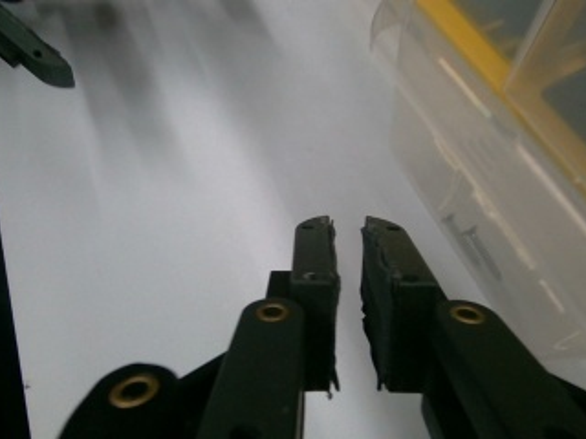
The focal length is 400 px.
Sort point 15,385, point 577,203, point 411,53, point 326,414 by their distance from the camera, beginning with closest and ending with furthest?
point 411,53, point 326,414, point 577,203, point 15,385

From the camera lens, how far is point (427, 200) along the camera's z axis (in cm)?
20.5

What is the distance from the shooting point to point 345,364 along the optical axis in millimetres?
177

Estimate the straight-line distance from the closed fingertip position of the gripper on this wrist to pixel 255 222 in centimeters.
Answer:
10.3

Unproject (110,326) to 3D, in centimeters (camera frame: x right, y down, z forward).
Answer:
(-8.8, 5.2, 19.6)

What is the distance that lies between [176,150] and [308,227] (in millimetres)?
153

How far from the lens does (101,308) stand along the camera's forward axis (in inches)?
7.87

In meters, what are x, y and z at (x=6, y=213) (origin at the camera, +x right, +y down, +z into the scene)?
(-0.161, -0.004, 0.228)

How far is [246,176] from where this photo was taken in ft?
0.727

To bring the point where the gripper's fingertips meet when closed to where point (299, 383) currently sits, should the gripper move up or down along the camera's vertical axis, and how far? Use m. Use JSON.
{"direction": "down", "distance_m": 0.016}

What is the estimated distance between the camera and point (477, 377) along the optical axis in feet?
0.172

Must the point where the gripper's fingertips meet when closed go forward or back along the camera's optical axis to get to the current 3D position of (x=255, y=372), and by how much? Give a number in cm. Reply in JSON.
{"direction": "back", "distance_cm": 5.6}

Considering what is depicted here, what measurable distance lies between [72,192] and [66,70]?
0.078m

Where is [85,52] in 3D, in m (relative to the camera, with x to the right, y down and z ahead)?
(-0.141, -0.114, 0.275)

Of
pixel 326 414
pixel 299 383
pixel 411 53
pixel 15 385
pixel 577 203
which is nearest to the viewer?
pixel 299 383

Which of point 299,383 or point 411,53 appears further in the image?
point 411,53

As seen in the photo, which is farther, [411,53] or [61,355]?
[61,355]

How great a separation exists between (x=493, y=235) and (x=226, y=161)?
147 millimetres

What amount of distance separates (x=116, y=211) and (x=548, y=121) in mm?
224

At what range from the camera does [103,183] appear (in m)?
0.230

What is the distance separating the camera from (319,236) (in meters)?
0.096

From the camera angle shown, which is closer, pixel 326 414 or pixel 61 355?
pixel 326 414

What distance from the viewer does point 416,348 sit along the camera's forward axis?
2.86 inches

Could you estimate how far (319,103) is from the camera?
0.777 ft

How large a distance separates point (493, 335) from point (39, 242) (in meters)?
0.231

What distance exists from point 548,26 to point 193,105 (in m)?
0.188

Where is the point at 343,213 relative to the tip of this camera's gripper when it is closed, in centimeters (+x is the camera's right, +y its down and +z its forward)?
(1.3, -1.0, 9.5)
